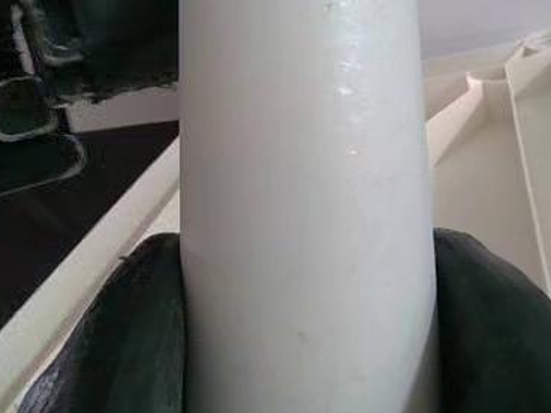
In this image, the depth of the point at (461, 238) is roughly 3.3 inches.
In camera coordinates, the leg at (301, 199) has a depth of 2.8 inches.
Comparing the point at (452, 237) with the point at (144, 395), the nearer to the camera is the point at (144, 395).
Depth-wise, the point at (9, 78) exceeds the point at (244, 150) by 1.0 inches.
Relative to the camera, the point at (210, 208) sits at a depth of 3.0 inches.
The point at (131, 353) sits 2.5 inches from the camera.
